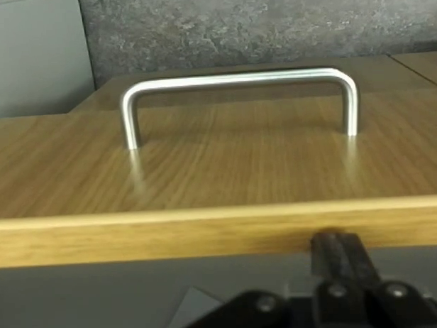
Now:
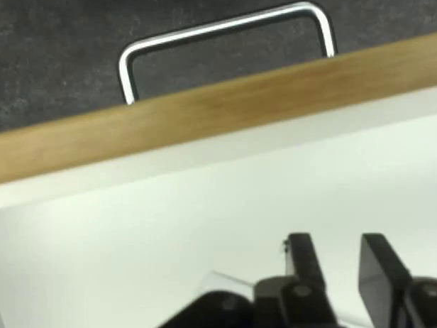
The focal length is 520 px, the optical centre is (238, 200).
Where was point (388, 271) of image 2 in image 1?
on the gripper
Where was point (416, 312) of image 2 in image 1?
on the gripper
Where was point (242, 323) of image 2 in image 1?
on the gripper
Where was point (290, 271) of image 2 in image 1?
on the gripper
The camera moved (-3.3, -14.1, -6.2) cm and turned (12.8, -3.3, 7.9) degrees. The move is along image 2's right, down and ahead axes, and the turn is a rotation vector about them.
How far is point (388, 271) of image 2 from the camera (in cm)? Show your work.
Match in image 1: it moves with the camera, so can't triangulate
Estimated depth: about 14.1 cm
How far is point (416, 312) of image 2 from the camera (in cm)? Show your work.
Match in image 1: it moves with the camera, so can't triangulate
Estimated depth: about 12.0 cm
